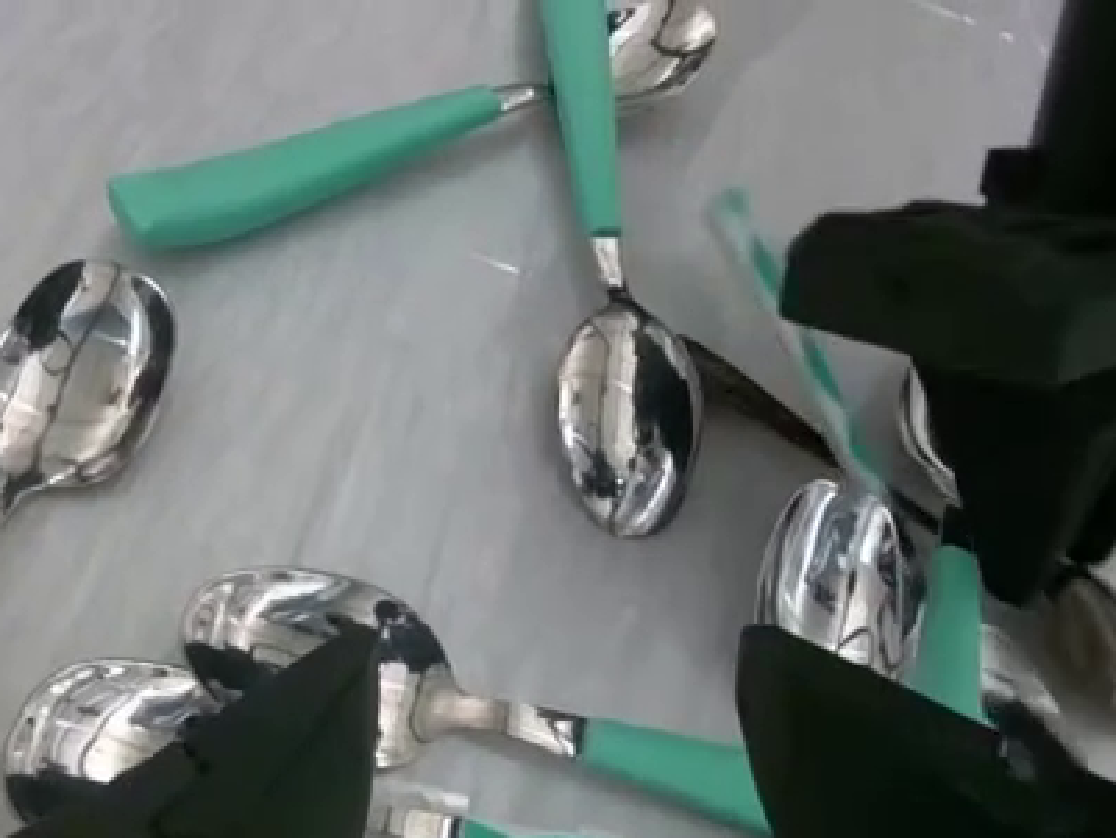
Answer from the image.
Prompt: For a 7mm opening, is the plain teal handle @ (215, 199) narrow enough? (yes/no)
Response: no

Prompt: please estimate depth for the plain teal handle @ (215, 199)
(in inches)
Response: 8.4

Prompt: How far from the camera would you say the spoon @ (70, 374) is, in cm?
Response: 18.4

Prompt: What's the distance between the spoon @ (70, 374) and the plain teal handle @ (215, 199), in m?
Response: 0.059

